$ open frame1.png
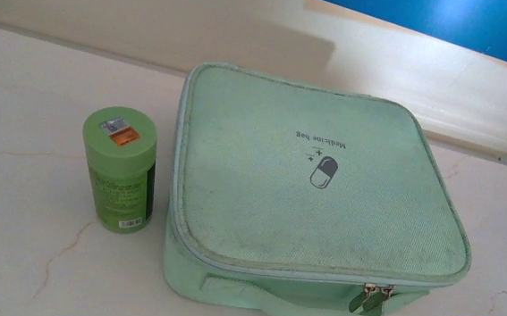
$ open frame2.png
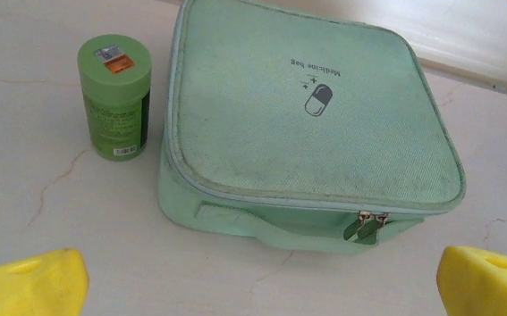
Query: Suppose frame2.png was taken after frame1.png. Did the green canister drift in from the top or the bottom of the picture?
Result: the bottom
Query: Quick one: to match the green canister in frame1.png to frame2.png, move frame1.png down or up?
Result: up
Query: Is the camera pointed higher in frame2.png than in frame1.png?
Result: no
